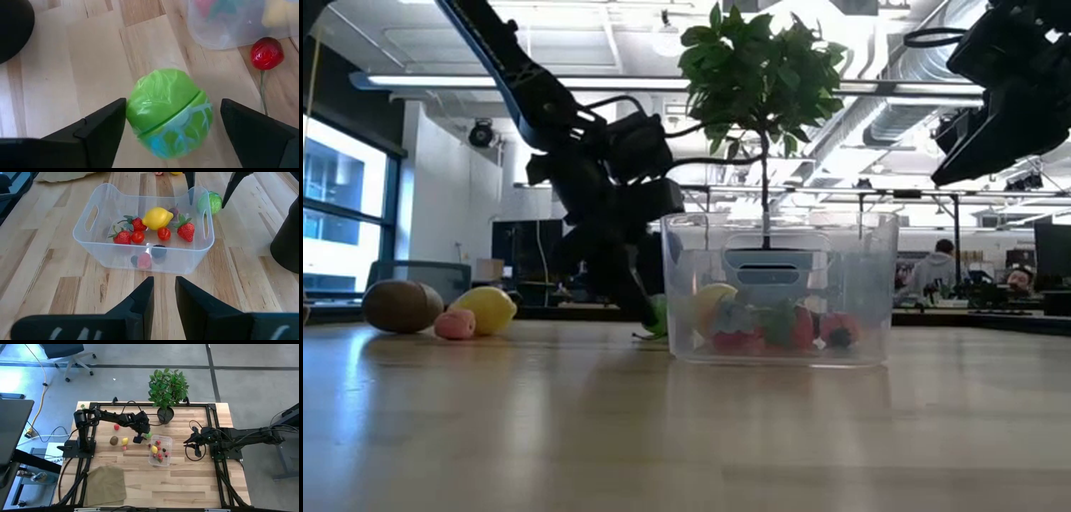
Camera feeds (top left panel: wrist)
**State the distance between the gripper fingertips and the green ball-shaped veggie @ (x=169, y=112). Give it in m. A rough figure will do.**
0.03

